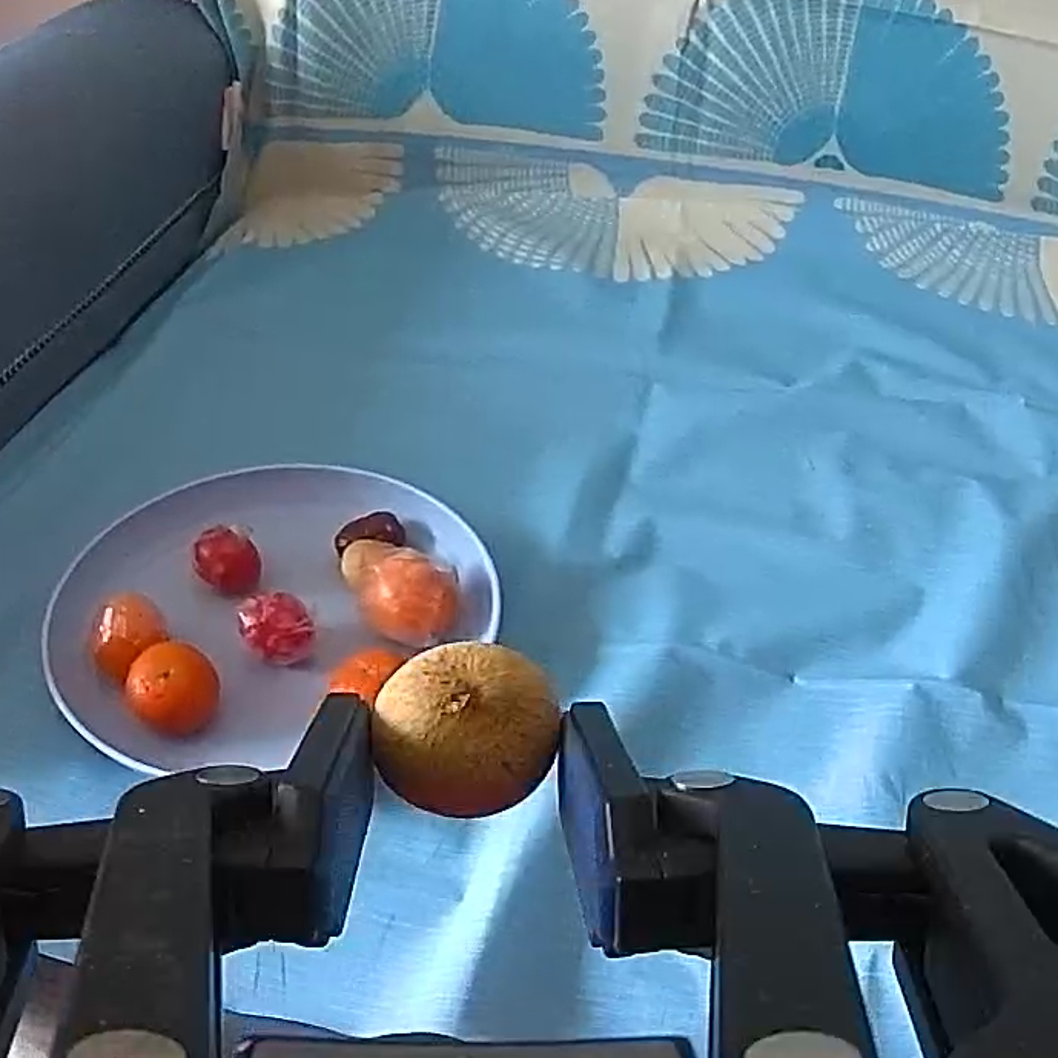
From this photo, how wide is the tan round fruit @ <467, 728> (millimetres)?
21 mm
